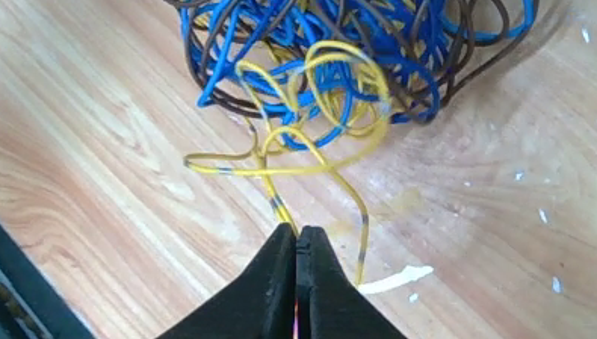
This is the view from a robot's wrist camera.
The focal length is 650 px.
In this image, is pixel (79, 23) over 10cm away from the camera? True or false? true
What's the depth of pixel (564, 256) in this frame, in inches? 7.5in
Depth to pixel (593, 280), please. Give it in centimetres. 18.7cm
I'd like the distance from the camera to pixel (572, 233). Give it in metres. 0.189m
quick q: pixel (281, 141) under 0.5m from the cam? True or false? true
